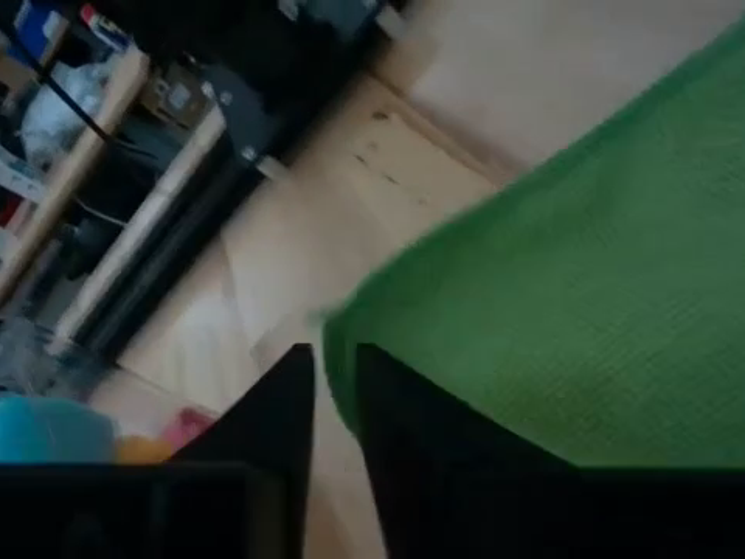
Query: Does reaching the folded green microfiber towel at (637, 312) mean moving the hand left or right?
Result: Right, judging by the image.
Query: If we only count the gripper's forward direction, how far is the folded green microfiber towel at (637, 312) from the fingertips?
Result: Approximately 2.1 centimeters.
